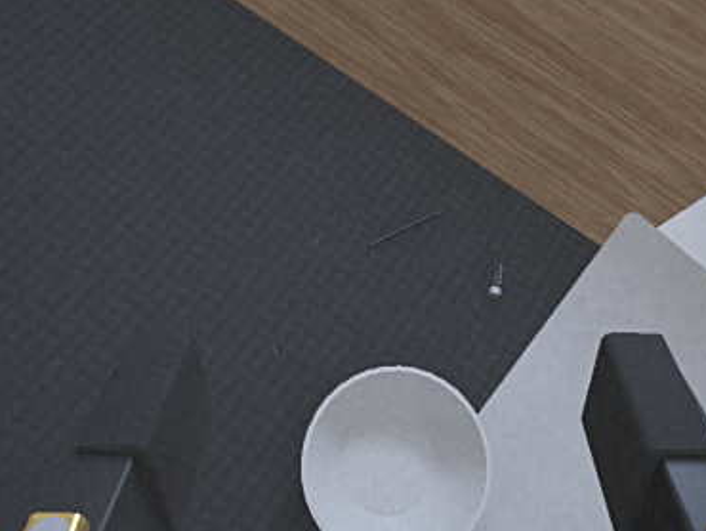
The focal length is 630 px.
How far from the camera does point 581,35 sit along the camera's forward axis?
0.684 m

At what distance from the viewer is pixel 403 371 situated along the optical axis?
1.343 feet

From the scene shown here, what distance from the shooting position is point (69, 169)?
0.462 metres

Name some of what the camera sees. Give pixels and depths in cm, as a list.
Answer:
- bolt (497, 279): 47.2 cm
- bowl (395, 468): 41.9 cm

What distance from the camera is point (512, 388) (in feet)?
1.483

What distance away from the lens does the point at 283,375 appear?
43.4cm

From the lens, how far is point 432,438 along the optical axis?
42.7cm

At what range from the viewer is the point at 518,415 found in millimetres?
446

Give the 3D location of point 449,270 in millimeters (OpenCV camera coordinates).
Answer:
(74, 4, 477)

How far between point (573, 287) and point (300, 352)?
0.217 meters

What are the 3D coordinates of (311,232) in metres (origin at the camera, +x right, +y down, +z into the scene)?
(-0.029, -0.025, 0.472)

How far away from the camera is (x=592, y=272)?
493 millimetres

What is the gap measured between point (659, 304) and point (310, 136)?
0.307 meters
